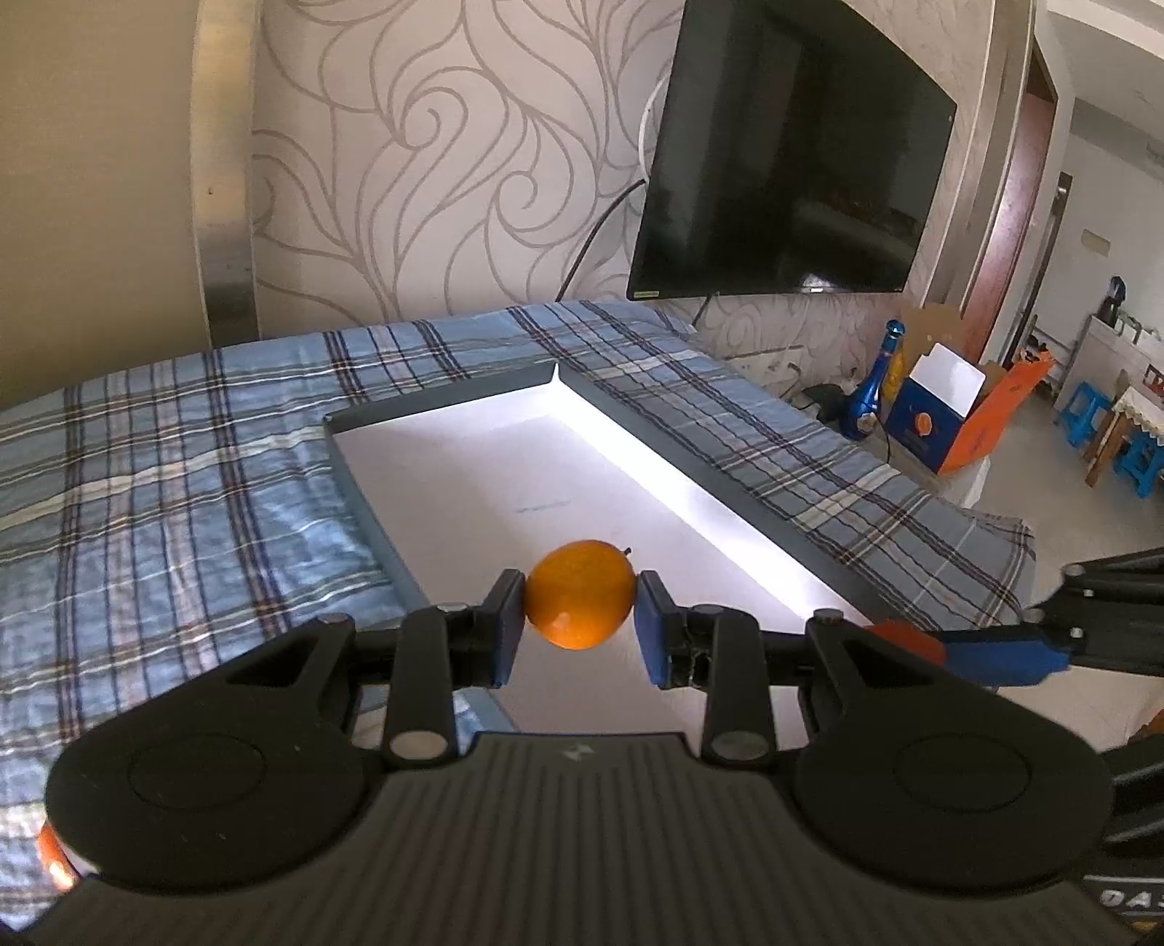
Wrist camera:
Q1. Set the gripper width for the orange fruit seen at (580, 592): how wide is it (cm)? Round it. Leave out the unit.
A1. 3

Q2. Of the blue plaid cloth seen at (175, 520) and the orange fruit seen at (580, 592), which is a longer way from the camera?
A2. blue plaid cloth

